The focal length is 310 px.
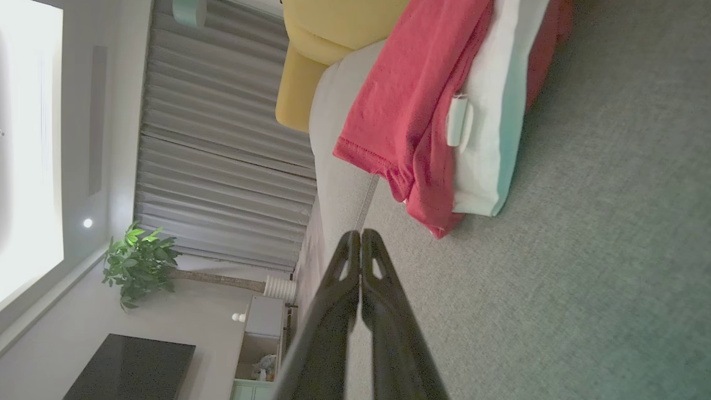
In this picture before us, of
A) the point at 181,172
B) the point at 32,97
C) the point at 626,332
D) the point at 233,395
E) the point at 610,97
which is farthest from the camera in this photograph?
the point at 181,172

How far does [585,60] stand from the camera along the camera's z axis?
5.64 inches

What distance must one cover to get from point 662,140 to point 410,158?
0.112 meters

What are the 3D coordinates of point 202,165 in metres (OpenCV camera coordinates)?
(-1.759, -0.397, 3.595)

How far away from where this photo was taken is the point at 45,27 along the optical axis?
7.551ft

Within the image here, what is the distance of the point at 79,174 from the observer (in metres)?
2.968

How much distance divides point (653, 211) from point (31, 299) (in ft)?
12.848

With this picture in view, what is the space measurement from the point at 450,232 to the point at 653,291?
0.375 feet

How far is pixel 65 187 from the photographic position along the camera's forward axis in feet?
9.212

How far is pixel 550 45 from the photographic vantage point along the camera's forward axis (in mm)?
144

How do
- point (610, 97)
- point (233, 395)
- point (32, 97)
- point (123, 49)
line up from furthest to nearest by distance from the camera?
1. point (123, 49)
2. point (32, 97)
3. point (233, 395)
4. point (610, 97)

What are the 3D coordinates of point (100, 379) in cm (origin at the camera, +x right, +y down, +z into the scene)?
(-184.4, 129.5, 212.1)

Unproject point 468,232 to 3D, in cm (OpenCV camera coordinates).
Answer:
(6.9, 2.0, 18.8)

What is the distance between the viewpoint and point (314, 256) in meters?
2.938

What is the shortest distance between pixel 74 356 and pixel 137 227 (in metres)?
1.404

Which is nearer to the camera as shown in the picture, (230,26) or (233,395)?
(233,395)

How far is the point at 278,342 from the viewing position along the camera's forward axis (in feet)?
8.905

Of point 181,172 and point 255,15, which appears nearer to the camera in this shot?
point 255,15

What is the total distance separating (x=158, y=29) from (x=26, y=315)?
9.362 ft

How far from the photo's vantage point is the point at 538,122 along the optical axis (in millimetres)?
161

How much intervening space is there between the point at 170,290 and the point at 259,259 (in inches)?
43.16

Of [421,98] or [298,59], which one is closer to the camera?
[421,98]

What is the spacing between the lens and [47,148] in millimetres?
2578
